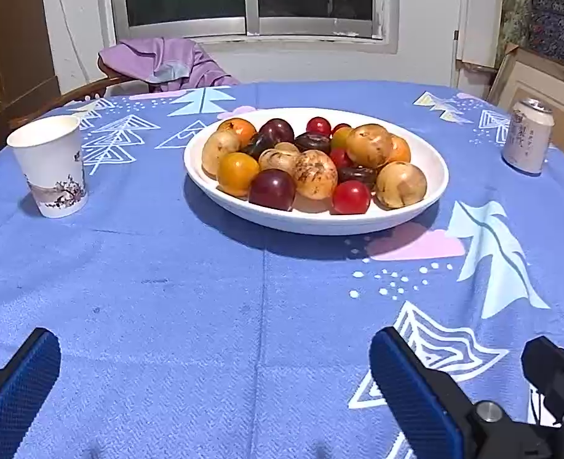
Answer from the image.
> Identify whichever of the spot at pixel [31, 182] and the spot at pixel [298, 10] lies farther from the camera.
The spot at pixel [298, 10]
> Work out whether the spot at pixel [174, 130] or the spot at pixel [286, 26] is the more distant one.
The spot at pixel [286, 26]
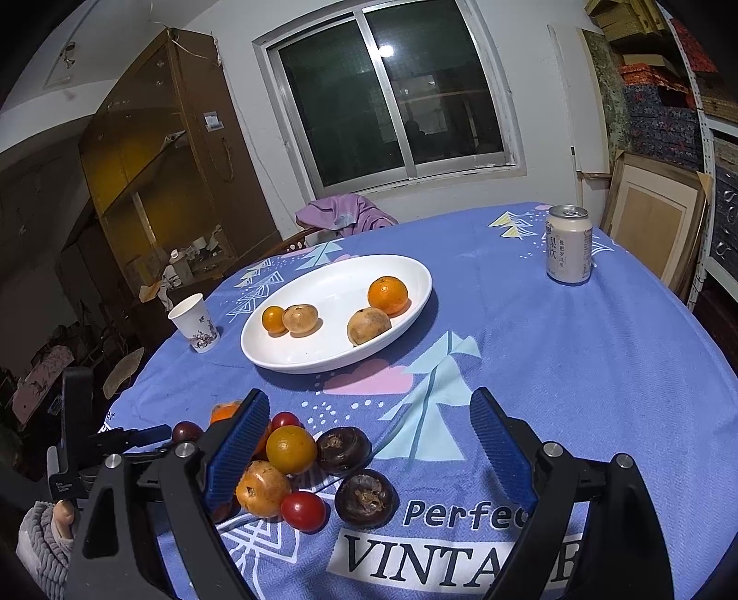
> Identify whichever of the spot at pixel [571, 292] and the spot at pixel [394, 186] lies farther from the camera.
The spot at pixel [394, 186]
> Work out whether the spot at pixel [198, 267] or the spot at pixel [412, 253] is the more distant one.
The spot at pixel [198, 267]
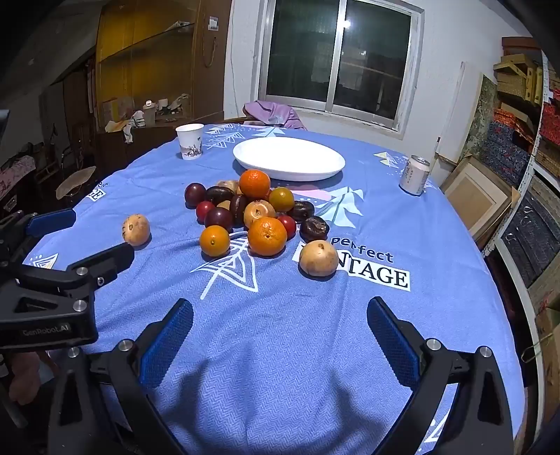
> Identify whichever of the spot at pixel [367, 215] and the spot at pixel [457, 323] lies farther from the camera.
The spot at pixel [367, 215]
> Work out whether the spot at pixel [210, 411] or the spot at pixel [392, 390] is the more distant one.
The spot at pixel [392, 390]
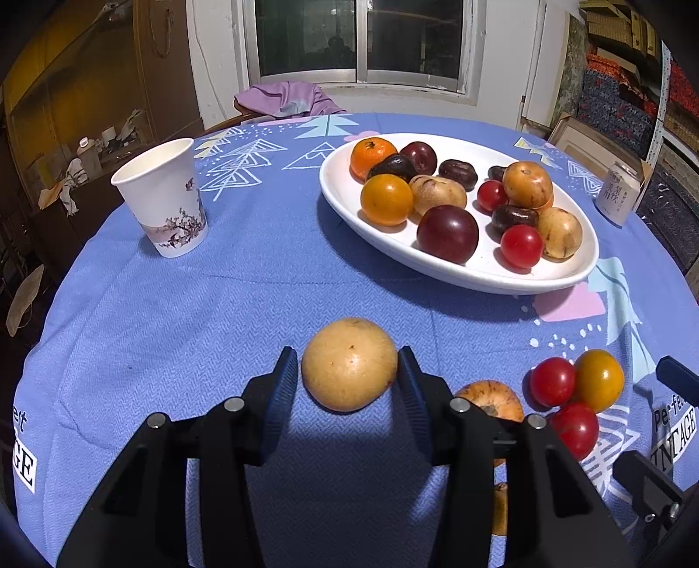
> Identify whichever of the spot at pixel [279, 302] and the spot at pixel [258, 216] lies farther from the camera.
The spot at pixel [258, 216]
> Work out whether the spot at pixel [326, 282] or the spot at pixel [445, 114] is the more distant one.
The spot at pixel [445, 114]
